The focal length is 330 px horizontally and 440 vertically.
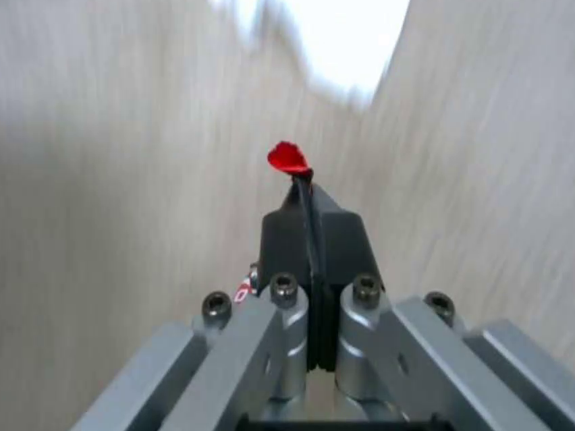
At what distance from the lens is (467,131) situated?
0.707 feet

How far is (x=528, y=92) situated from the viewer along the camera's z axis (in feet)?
0.771

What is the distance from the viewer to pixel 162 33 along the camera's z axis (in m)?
0.245

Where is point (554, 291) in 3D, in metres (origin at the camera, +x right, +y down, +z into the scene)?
(0.136, 0.029, 0.169)

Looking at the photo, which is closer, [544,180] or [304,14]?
[544,180]

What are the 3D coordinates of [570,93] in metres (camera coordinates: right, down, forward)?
(0.201, -0.065, 0.235)

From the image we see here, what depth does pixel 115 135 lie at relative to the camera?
234 mm

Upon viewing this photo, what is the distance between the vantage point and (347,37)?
240 millimetres

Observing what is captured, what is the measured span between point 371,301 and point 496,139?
0.174 meters

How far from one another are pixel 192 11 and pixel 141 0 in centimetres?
4.7

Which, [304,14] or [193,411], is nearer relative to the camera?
[193,411]

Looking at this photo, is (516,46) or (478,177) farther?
(516,46)

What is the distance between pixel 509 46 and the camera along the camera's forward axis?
249 mm

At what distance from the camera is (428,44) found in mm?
251

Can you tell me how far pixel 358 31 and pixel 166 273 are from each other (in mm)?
192

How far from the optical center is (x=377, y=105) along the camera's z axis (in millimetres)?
221

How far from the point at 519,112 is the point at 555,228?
0.072 metres
